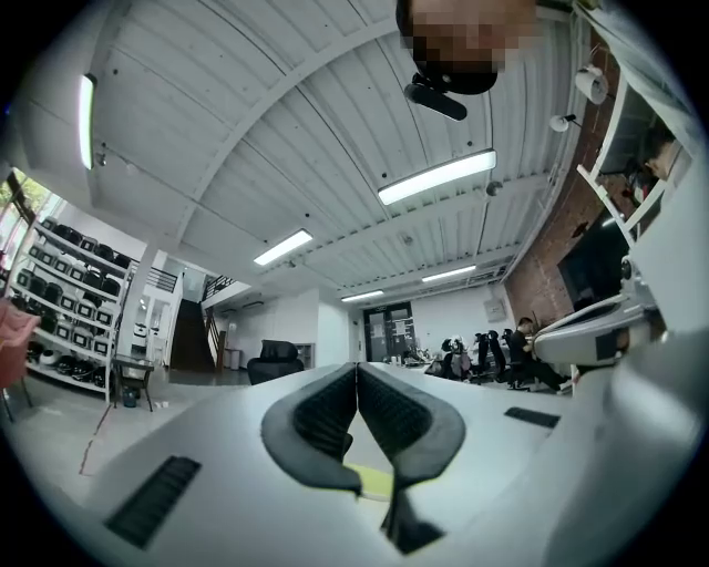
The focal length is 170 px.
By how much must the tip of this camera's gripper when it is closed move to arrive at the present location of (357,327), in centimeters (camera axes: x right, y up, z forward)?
(8.1, -132.5, 502.6)

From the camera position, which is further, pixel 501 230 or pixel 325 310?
pixel 325 310

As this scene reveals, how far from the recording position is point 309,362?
351.5 centimetres

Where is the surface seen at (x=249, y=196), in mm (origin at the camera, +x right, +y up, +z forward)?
(-1278, 1064, 1719)

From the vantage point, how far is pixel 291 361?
1231mm

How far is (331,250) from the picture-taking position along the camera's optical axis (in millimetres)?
2722

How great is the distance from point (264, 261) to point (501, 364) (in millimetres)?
3912

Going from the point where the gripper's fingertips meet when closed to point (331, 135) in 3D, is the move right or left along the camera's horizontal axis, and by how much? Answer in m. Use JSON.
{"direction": "left", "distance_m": 0.213}

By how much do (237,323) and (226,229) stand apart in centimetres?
397.2

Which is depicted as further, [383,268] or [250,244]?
[383,268]

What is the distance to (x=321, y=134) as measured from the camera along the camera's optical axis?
47.22 inches

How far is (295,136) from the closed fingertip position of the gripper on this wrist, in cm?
184.3

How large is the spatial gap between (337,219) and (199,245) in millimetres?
2603

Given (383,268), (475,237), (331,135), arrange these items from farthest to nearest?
(383,268), (475,237), (331,135)

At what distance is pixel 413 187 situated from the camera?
1381mm

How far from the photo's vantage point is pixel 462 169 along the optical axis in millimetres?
1163

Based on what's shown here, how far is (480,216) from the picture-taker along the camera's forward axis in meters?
2.187

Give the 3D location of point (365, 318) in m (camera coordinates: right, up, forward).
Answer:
(0.339, -1.124, 5.270)

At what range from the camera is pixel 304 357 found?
3.602m

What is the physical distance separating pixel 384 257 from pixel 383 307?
7.515ft

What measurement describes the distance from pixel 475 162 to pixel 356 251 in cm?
230.0

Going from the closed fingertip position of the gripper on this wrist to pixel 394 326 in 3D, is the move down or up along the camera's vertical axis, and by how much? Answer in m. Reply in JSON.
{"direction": "down", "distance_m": 1.229}

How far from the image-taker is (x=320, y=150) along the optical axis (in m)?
1.342

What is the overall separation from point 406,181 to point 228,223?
7.302 ft

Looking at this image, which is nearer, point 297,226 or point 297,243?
point 297,243

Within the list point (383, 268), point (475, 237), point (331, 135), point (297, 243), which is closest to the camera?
point (331, 135)

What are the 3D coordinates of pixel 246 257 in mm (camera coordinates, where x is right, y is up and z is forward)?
(-2100, 505, 2915)
